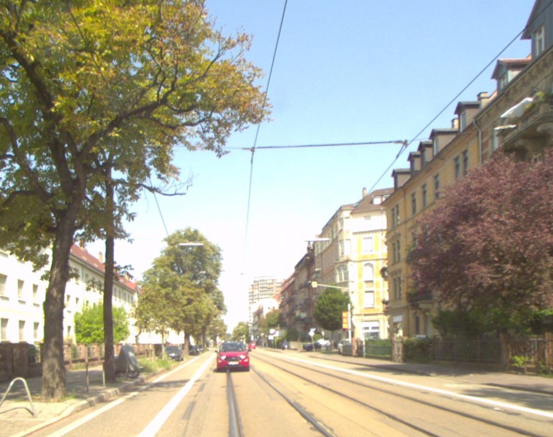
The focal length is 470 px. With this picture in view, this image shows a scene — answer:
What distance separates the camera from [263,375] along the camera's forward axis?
18.9 metres

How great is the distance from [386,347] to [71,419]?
92.2ft

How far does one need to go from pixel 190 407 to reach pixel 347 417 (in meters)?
4.36

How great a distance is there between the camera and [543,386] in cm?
1395

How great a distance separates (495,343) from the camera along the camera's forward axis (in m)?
22.4

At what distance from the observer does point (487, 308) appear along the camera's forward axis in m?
19.9

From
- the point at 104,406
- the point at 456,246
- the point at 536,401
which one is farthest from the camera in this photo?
the point at 456,246

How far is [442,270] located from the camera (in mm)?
21878

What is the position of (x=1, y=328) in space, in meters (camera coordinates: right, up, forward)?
(-18.09, -6.79, 28.26)

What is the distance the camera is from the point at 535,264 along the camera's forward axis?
18915 mm

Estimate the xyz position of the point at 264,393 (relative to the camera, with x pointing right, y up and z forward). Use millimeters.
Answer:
(-309, -4798, 12569)

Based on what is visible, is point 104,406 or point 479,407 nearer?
point 479,407

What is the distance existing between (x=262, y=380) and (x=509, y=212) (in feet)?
35.0

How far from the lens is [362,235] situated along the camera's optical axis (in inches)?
2775

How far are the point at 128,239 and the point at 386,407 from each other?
31.1 feet

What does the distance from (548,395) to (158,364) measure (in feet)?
72.0

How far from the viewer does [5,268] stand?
30.2 meters

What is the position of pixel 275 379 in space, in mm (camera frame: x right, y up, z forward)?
(-36, -5940, 17119)

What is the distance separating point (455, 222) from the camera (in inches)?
864

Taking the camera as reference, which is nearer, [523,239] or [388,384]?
[388,384]

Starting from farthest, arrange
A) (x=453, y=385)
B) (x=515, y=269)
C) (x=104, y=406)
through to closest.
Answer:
(x=515, y=269) → (x=453, y=385) → (x=104, y=406)

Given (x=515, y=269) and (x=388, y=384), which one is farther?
(x=515, y=269)

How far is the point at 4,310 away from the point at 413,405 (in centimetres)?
2828
